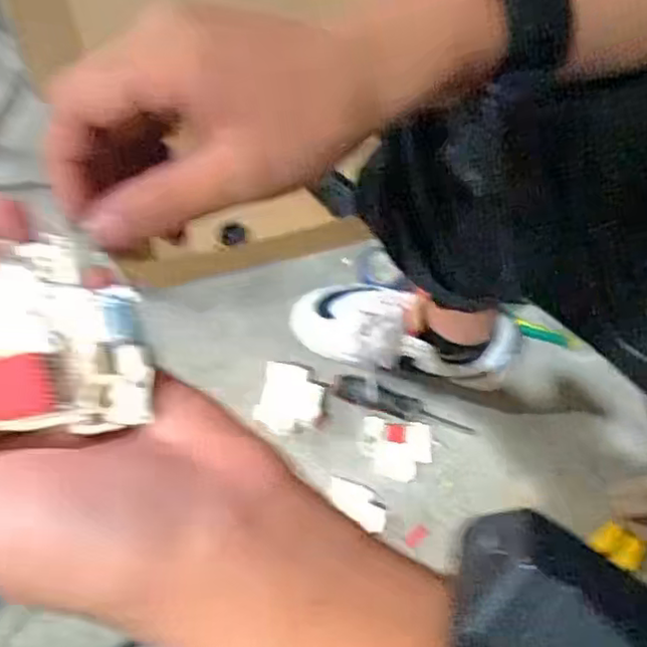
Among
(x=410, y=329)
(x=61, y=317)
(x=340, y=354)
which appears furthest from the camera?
(x=340, y=354)

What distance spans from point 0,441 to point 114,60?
0.123 m

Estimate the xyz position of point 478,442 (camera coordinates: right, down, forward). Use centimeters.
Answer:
(18.5, 14.2, 76.8)

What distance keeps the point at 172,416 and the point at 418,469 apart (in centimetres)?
59.1

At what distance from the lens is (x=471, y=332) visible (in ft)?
2.250

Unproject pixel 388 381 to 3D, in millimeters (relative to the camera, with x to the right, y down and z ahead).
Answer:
(80, 71, 796)

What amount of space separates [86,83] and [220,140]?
45 millimetres

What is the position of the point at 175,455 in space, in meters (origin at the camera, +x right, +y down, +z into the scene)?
(-0.041, 0.036, 0.177)

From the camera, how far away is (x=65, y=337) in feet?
0.679

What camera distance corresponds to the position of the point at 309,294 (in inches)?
32.06

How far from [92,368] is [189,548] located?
2.66 inches

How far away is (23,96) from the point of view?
3.131 feet

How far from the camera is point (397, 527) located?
723 mm

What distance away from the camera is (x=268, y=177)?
239 millimetres

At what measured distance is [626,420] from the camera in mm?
781

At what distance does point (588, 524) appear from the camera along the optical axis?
0.724 meters

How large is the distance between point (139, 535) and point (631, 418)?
75.4 centimetres

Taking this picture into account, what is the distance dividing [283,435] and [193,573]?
23.86 inches

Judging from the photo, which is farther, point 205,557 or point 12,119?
point 12,119

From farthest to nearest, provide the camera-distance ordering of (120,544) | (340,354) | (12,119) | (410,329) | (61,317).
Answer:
(12,119), (340,354), (410,329), (61,317), (120,544)

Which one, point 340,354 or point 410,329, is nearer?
point 410,329

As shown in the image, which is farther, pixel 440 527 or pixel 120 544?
pixel 440 527

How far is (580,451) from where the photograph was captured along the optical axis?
76.4cm
